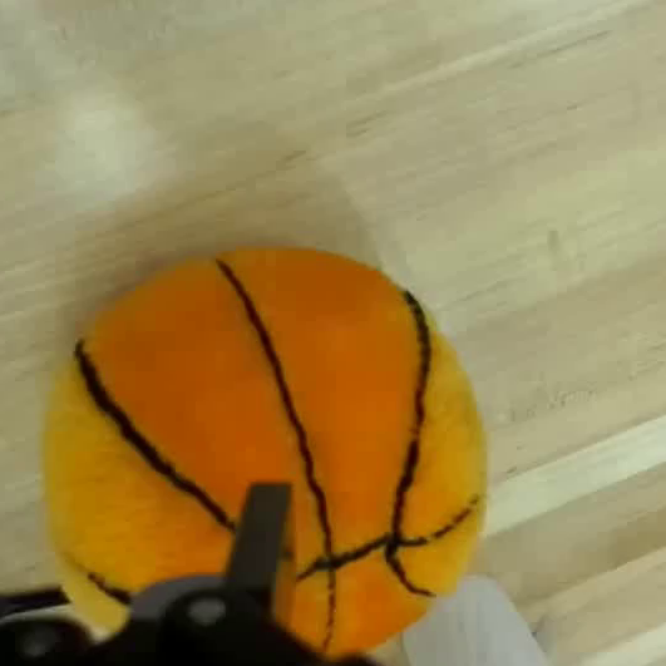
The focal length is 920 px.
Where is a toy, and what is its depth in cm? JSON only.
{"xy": [267, 369], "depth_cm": 24.5}
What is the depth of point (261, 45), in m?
0.28
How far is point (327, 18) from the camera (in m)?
0.28
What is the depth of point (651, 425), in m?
0.40
